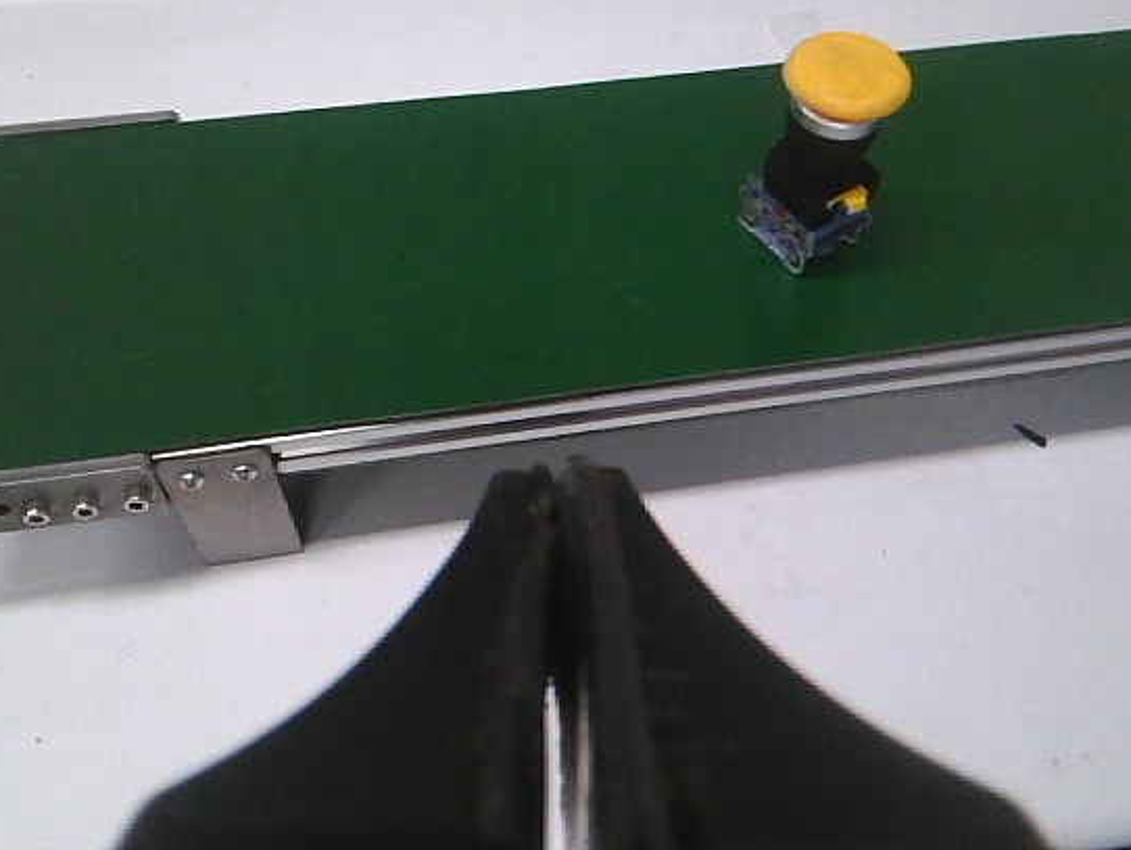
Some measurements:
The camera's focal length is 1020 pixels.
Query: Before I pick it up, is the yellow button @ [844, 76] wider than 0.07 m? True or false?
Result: False
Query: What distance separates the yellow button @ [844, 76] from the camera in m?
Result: 0.310 m
